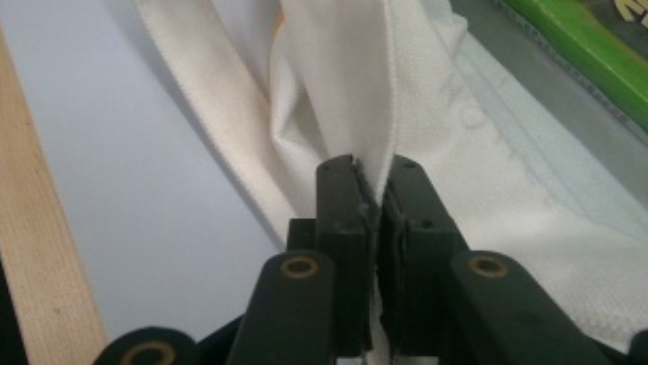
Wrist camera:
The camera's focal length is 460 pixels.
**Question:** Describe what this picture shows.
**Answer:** A black two-jawed gripper is pinching a fold of white fabric above a pale surface, with a wooden edge on the left and part of a green item at the top right.

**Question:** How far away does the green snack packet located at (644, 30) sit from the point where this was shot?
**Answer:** The green snack packet located at (644, 30) sits about 13.5 centimetres away.

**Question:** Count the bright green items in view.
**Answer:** There is one bright green item.

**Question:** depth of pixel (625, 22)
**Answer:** About 13.6 centimetres from the camera.

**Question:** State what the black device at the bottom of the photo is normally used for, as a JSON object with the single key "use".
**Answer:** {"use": "grasping and holding objects"}

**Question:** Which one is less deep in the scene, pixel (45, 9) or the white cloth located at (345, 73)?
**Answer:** The white cloth located at (345, 73) is nearer.

